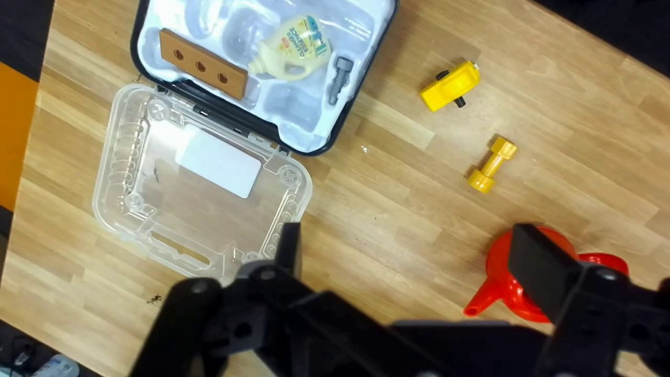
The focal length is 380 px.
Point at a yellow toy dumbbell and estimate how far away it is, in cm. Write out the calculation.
Pixel: (503, 148)
Opposite edges: (476, 188), (508, 141)
Span in pixels = √((508 − 476)² + (188 − 141)²) = 57 px
Physical span ≈ 6.8 cm
Depth = focal length × physical span ÷ span in pixels = 380 × 6.8 ÷ 57 = 45.3 cm
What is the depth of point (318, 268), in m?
0.596
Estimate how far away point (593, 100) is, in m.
0.449
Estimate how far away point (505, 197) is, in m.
0.504
